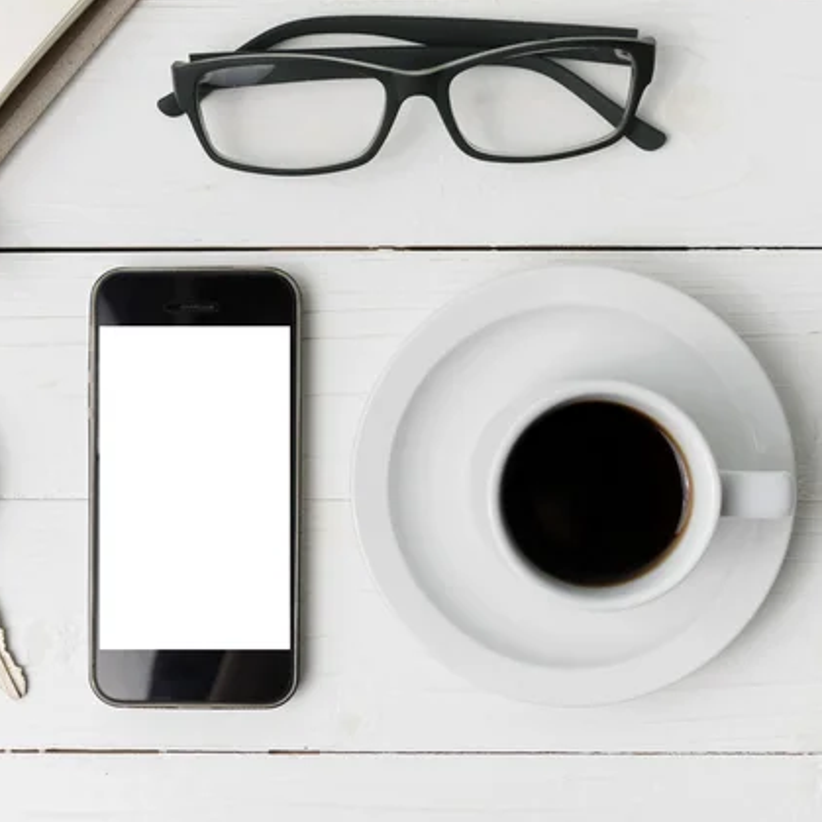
Compute the depth of the white coffee cup in camera coordinates. [centimeters]
Answer: 48.5 centimeters
How far does the camera sit from the smartphone, in centimeters?
Answer: 53.6 centimeters
depth of point 389,279
[centimeters]
Answer: 53.5 centimeters
what is distance of the white saucer to the camera
[centimeters]
Answer: 52.2 centimeters
How far apart are the black eyeglasses at pixel 434,63 and the smartphone at pixel 193,489 in real space, point to point, in centimeters?
Answer: 13.9 centimeters
If I drew a straight line from the white coffee cup at pixel 699,491 to the white saucer at pixel 448,475, how long would it be, in centimeters?
Answer: 7.1 centimeters
What depth does the camera see the black eyeglasses at, in centimeters?
Answer: 52.3 centimeters
